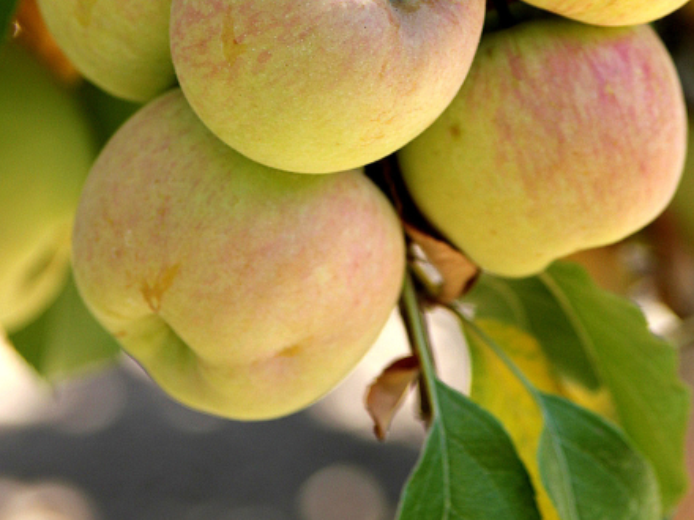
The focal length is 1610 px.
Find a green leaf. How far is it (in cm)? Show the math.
Location: (628, 371)
Edges: (571, 263), (685, 487)
Size in the image = sqrt((685 - 571)^2 + (487 - 263)^2) = 251 px
True size ≈ 6.9 cm
Distance from the camera = focal length * true size / size in the image = 1610 * 6.9 / 251 = 44.3 cm
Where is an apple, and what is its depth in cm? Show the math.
Location: (231, 267)
Edges: (85, 185), (369, 342)
Size in the image = sqrt((369 - 85)^2 + (342 - 185)^2) = 325 px
True size ≈ 7.1 cm
Distance from the camera = focal length * true size / size in the image = 1610 * 7.1 / 325 = 35.2 cm
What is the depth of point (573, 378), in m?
0.468
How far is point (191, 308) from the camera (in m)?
0.346
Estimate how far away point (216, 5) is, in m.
0.317
